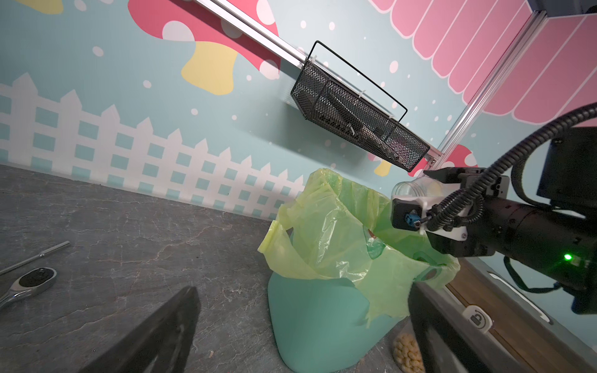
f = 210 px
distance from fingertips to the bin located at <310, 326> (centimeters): 24.6
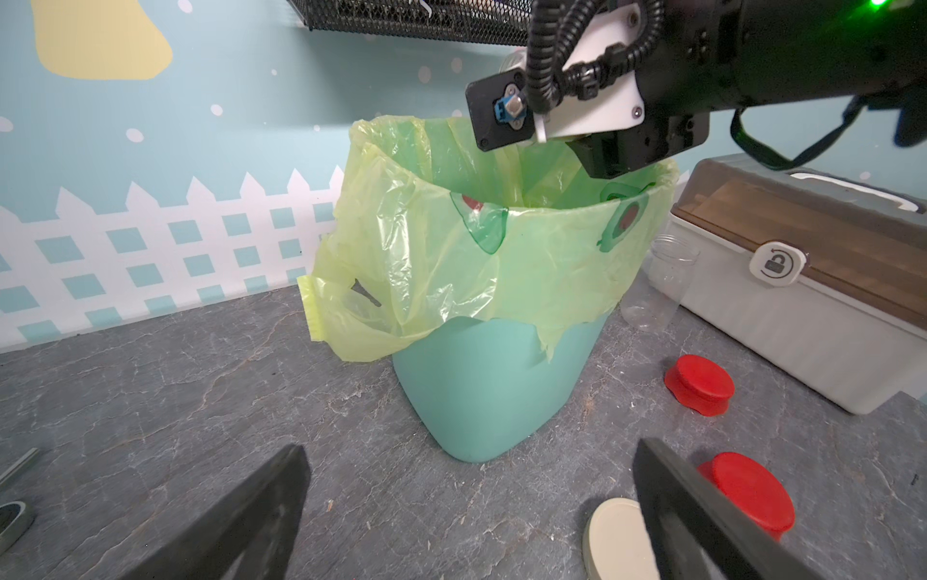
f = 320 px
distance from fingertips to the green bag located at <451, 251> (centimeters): 9.5
